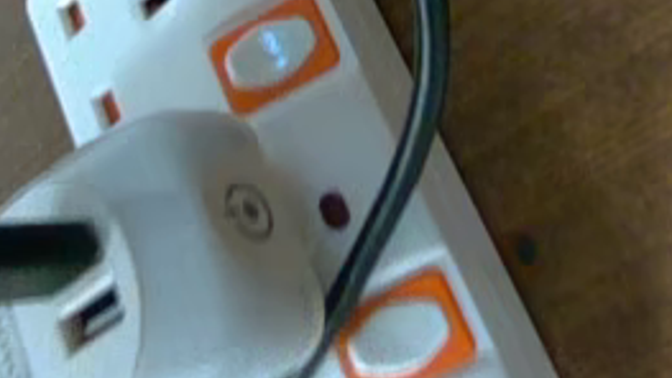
Not the pixel distance, the real one: how far is point 527,264 from point 31,1 (mm)? Return JSON. -> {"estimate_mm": 121}
Kindly provide the distance between point 231,134 and point 195,190. (in mm) Return JSON. -> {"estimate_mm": 15}
What's the camera depth reading for point 172,126 (mm)? Return JSON. -> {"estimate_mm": 129}
